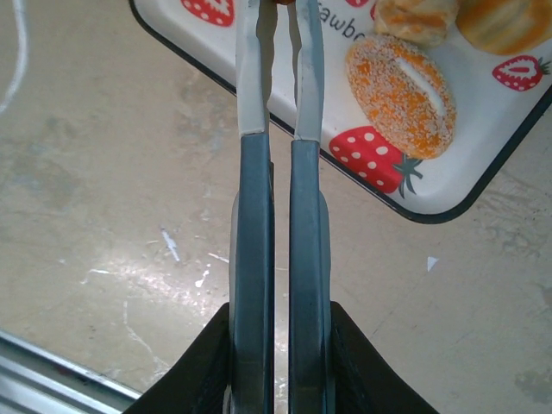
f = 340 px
**Question:** Does a rightward nudge carry the sugared orange bun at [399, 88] away from the centre or toward the centre of the image?
**Answer:** away from the centre

**Question:** To tow the sugared orange bun further from the centre of the photo, which side of it should the rope be tied to, left or right?
**Answer:** right

